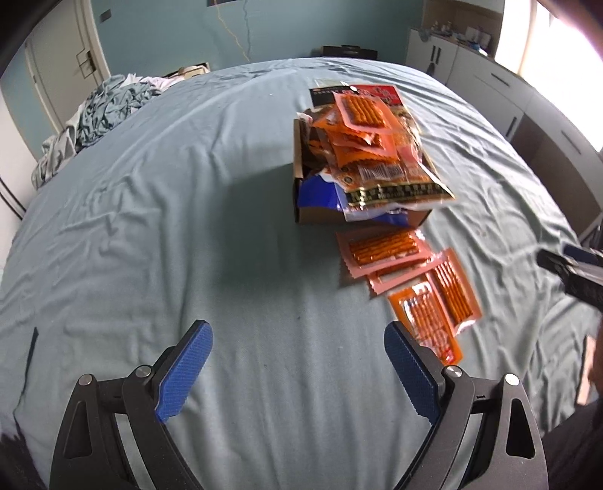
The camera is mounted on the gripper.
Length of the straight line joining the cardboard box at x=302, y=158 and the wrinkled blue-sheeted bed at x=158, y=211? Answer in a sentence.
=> My estimate is 23.4 centimeters.
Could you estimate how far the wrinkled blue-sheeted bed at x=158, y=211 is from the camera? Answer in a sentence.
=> It's about 31.1 centimeters away.
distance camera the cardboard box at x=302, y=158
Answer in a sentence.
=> It's roughly 25.0 centimeters from the lens.
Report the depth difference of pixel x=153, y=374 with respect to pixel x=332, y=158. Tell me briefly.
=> Approximately -16.0 centimeters.
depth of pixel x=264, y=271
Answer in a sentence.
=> Its depth is about 26.3 centimeters.
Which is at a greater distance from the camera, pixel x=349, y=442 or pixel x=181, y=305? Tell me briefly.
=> Pixel x=181, y=305, by depth.
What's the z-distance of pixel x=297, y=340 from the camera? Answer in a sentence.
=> I'd estimate 22.6 centimeters.
